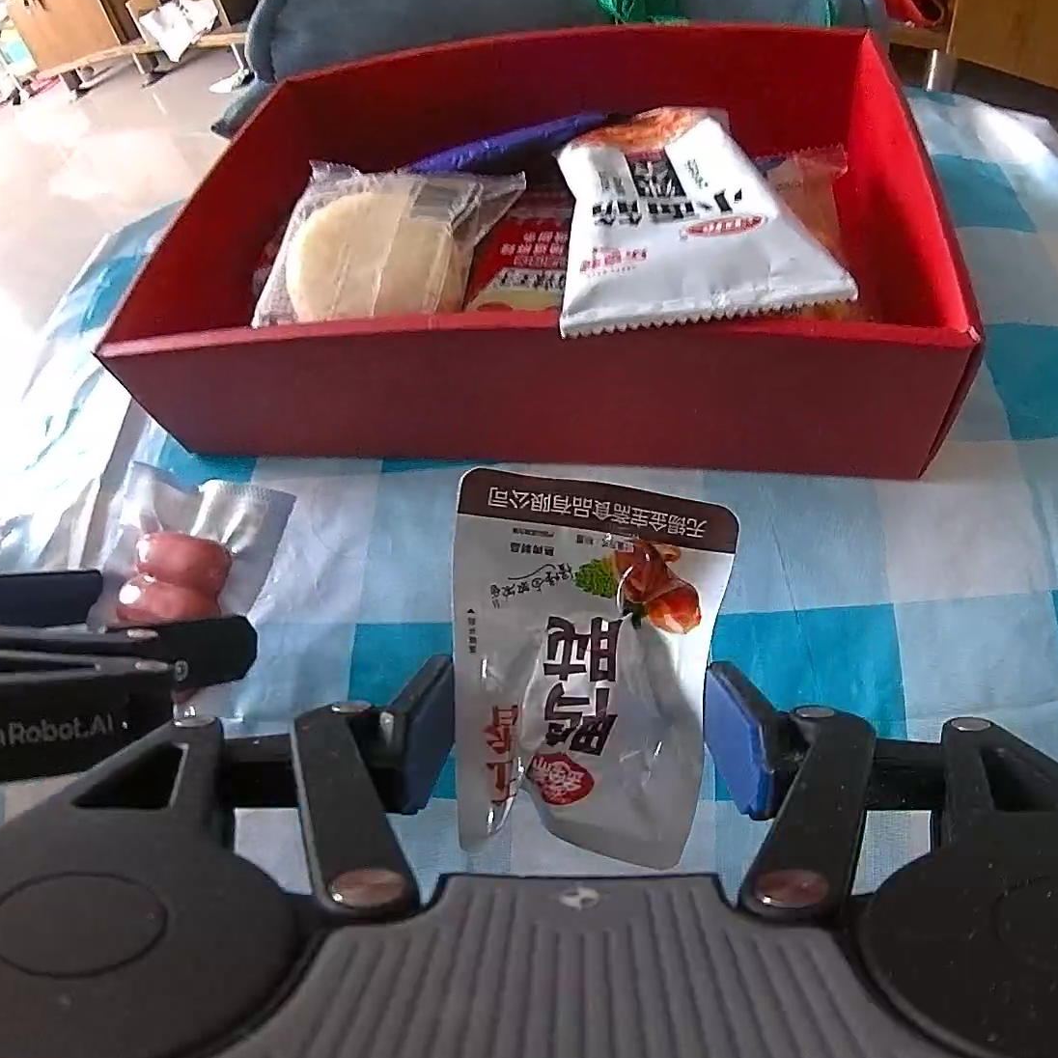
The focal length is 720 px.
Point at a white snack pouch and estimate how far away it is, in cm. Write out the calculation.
Position in the image: (590, 593)
Opposite edges: (558, 836), (602, 484)
Apparent size = sqrt((602 - 558)^2 + (836 - 484)^2) = 355 px
Physical size: about 7.4 cm
Depth = focal length * physical size / apparent size = 720 * 7.4 / 355 = 15.0 cm
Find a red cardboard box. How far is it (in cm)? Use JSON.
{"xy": [783, 392], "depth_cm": 18.7}
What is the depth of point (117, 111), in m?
1.14
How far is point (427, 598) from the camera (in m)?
0.22
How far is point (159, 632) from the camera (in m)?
0.15
